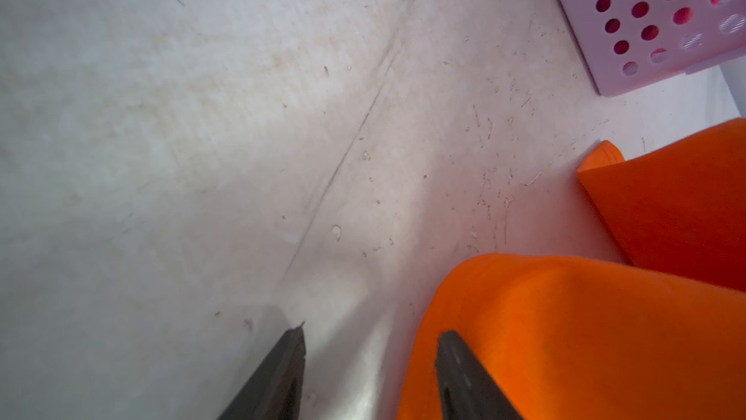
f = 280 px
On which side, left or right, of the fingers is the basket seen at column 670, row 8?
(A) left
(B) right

B

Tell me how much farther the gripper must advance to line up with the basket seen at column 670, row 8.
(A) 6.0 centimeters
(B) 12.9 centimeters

B

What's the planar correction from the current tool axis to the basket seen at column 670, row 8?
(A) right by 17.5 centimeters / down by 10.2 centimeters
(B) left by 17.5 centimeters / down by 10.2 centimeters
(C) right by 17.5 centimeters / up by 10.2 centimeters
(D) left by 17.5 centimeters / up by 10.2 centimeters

C

